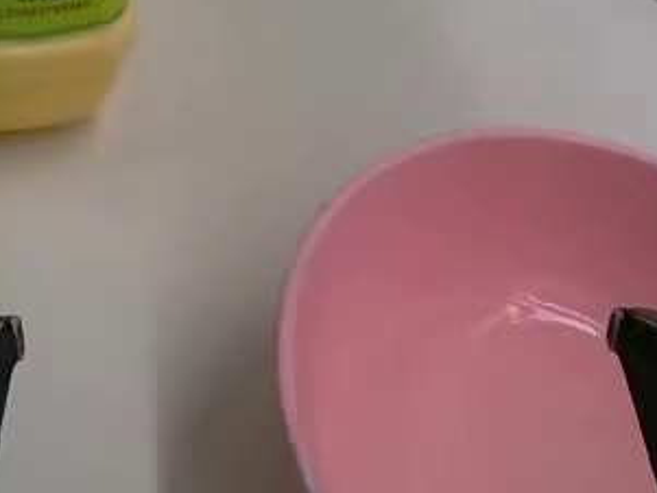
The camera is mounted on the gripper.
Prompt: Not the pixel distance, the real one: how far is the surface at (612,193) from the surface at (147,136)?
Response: 0.119 metres

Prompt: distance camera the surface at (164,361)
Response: 0.190 metres

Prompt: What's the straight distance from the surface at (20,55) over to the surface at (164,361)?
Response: 0.076 metres

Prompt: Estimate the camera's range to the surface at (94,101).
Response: 0.219 metres

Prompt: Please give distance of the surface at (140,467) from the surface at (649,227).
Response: 0.123 metres

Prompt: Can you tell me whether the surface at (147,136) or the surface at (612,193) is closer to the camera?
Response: The surface at (612,193)

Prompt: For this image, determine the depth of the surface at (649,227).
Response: 0.199 metres

